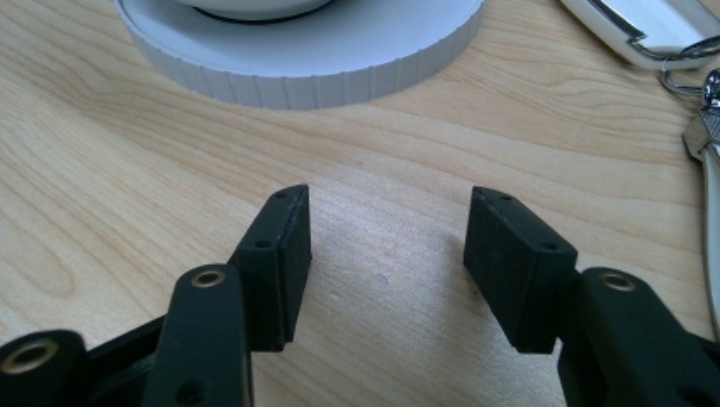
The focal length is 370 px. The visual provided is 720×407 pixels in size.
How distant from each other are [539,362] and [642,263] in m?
0.046

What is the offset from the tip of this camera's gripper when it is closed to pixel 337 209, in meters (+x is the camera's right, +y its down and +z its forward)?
(-0.016, -0.005, 0.004)

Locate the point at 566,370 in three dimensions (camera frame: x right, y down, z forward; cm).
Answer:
(3.7, 3.0, 6.5)

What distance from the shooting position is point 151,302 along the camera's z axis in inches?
4.02

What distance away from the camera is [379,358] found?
9.5cm

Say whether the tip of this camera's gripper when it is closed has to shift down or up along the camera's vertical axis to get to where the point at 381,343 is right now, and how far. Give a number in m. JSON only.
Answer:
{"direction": "down", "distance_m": 0.030}

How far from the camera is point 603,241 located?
0.111 metres

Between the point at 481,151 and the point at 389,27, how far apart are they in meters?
0.059

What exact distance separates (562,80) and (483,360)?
114 millimetres

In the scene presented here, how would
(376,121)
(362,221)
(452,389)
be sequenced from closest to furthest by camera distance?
(452,389)
(362,221)
(376,121)

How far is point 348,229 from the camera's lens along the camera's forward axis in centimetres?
11.3

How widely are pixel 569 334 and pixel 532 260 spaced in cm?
1.5

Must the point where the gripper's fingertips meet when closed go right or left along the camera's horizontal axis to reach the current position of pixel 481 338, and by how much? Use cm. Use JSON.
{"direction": "right", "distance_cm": 2.3}

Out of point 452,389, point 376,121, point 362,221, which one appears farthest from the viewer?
point 376,121

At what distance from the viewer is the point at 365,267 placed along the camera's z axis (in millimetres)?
107

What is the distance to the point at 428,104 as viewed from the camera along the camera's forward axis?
0.456 feet

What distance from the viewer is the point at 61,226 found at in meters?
0.114

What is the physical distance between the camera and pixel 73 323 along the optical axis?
99 millimetres

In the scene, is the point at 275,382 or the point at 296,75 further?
the point at 296,75

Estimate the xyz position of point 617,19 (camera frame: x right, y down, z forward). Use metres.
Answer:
(0.102, -0.073, 0.145)

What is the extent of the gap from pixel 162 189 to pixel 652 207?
0.521 feet

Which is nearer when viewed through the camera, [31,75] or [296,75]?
[296,75]

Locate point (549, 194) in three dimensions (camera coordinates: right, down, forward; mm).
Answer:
(62, -3, 120)

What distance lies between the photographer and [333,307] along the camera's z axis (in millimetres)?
101

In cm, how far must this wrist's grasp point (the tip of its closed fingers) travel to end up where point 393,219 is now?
0.3

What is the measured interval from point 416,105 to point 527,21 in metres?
0.076

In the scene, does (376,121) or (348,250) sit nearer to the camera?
(348,250)
